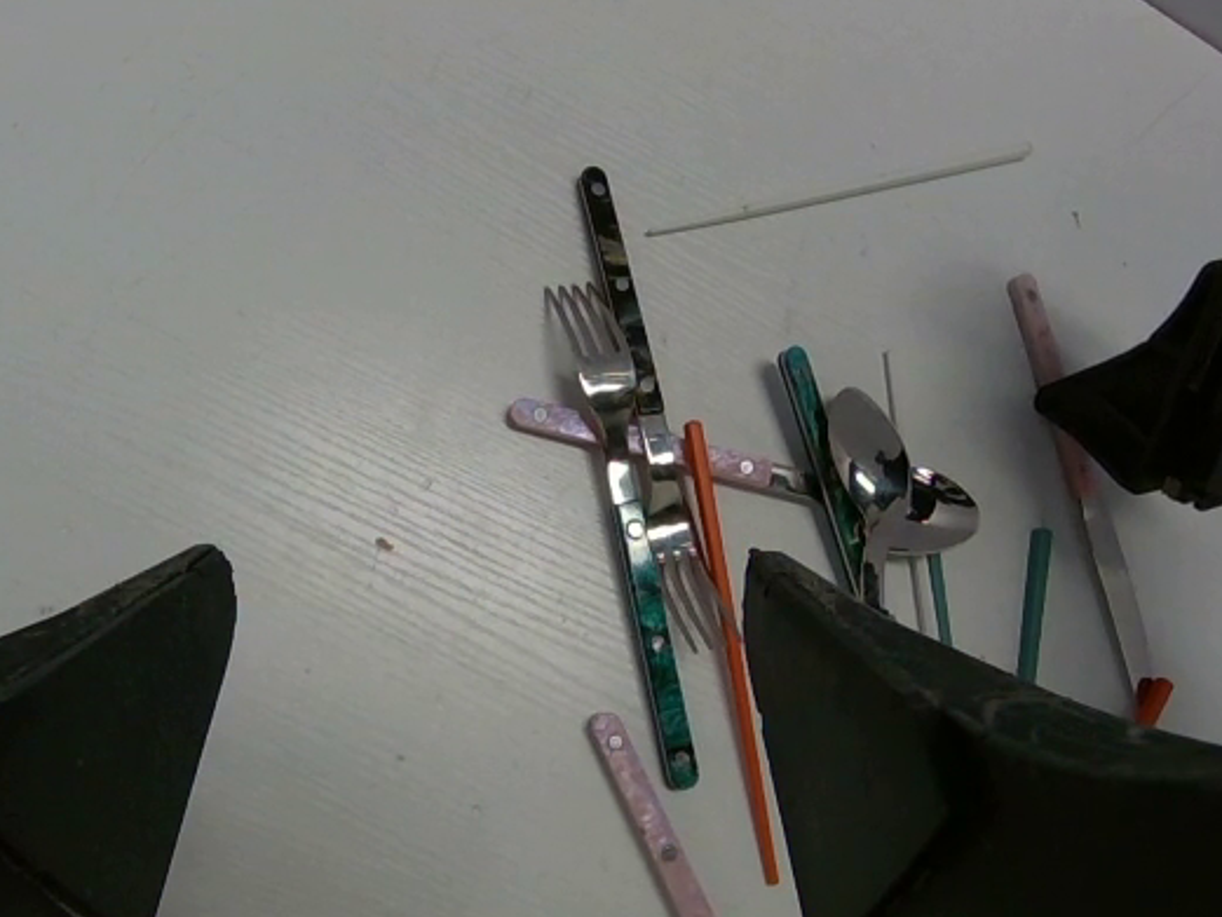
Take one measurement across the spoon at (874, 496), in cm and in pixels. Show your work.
Physical span ~ 2.6 cm
Edges: (851, 501), (908, 489)
Apparent span = sqrt((908 - 851)**2 + (501 - 489)**2) = 58 px
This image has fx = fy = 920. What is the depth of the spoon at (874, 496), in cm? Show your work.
Distance = focal length * physical span / apparent span = 920 * 2.6 / 58 = 41.2 cm
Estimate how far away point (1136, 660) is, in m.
0.432
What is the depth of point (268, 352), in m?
0.355
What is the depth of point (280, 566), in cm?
34.0
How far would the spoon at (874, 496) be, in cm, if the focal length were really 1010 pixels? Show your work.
Distance = focal length * physical span / apparent span = 1010 * 2.6 / 58 = 45.3 cm
